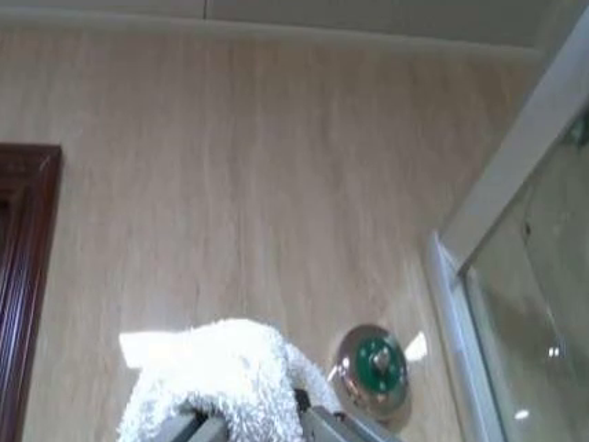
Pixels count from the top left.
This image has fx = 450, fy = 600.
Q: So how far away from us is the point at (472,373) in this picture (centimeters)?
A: 56.0
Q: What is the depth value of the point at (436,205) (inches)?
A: 28.4
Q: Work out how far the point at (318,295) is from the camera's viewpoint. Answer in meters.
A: 0.608
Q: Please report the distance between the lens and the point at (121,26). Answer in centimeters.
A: 76.7
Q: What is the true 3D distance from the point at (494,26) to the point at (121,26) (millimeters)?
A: 673
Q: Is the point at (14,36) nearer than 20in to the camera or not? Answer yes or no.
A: No.
